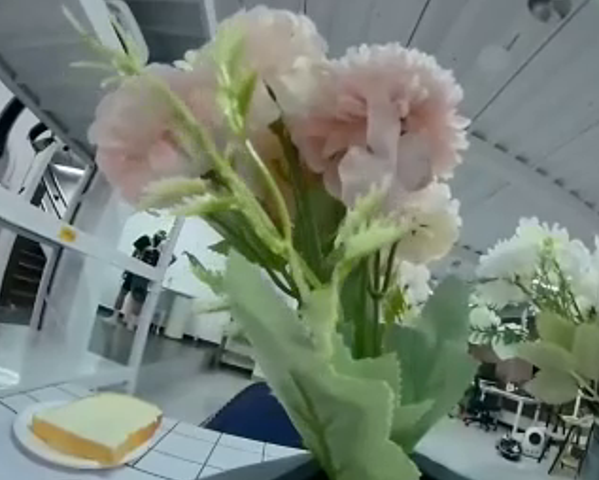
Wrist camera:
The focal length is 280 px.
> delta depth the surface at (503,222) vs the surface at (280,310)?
The gap is 9.7 feet.
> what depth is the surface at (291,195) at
It's about 0.3 feet away.
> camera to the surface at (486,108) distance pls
6.3 feet or so.
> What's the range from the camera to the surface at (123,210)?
About 5.1 feet.
